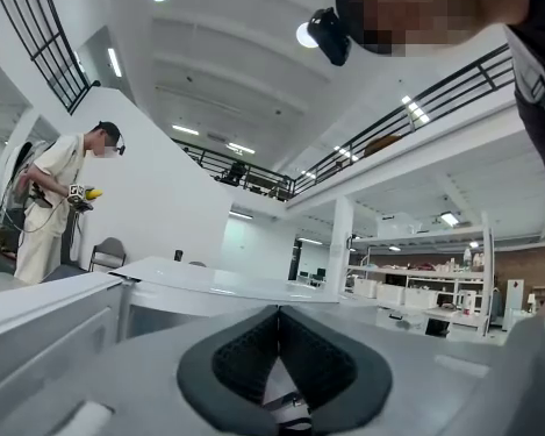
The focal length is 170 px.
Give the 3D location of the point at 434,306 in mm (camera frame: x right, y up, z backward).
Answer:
(1727, -948, -1325)

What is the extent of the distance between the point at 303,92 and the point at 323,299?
5.906m

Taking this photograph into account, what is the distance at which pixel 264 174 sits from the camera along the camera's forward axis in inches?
207.34

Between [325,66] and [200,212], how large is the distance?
485.7 cm

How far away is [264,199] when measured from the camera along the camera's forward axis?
4.949 m

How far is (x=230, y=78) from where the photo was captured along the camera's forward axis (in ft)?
14.701

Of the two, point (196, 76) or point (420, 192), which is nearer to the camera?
point (420, 192)

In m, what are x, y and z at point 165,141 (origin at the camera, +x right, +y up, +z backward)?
(-1.941, 1.392, -2.800)

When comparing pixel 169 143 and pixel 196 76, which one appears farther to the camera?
pixel 196 76

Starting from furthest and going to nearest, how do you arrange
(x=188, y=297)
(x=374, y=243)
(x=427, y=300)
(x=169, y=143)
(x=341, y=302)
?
(x=169, y=143)
(x=374, y=243)
(x=427, y=300)
(x=341, y=302)
(x=188, y=297)

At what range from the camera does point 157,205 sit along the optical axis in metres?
2.523

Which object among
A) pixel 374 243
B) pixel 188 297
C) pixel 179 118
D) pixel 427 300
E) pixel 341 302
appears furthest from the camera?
pixel 179 118

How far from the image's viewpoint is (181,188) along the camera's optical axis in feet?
9.027

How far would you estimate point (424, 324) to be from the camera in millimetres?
1667

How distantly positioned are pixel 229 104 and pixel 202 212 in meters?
4.504

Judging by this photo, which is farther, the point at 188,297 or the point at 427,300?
the point at 427,300

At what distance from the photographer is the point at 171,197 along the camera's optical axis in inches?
104.22

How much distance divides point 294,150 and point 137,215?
5.026m

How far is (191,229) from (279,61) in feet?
15.818

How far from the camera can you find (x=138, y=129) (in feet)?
8.636

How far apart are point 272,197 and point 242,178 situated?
3.415 feet

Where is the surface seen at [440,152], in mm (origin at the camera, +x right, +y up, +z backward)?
(1932, 778, -1466)

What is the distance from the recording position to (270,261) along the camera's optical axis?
530.7 cm
